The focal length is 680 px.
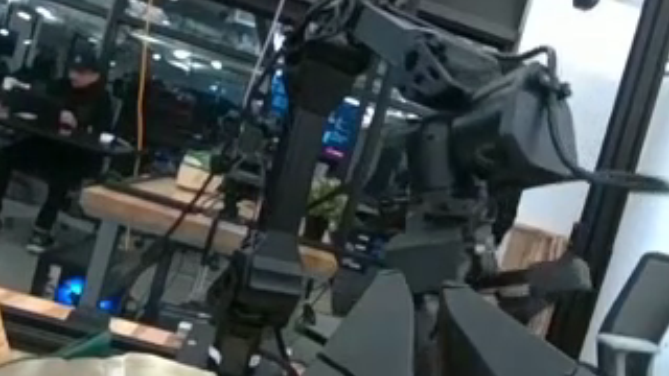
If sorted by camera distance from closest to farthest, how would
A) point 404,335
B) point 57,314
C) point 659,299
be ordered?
point 404,335 < point 57,314 < point 659,299

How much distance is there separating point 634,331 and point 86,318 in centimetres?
220.7

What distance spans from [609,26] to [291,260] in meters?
4.432

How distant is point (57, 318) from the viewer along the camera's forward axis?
805mm

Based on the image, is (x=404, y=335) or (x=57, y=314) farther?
(x=57, y=314)

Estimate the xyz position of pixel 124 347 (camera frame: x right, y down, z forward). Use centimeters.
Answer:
(-23.2, 17.8, 76.4)

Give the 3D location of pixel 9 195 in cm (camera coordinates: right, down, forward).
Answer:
(-203.1, 4.8, 436.9)

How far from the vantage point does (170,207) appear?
2030 millimetres

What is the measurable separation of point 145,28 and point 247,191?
3.005 metres

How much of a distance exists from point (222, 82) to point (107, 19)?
881 millimetres

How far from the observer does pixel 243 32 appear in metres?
4.788

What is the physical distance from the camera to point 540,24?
4711 mm

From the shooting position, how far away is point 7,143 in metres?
4.320

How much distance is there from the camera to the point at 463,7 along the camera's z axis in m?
4.937

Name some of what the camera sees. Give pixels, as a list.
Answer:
- seated person [47, 149]

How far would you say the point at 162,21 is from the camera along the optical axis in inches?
186.57

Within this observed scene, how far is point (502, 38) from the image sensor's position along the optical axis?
491.7 centimetres
